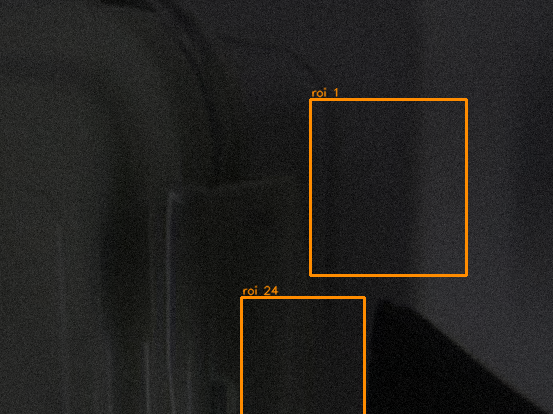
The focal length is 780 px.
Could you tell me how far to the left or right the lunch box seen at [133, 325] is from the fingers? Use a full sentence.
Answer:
Taken left-right from the claw, the lunch box seen at [133, 325] is located 0.7 cm left.
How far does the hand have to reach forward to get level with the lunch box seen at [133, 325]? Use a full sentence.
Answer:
For the fingertips to be even with the lunch box seen at [133, 325], the arm must advance 2.0 cm.
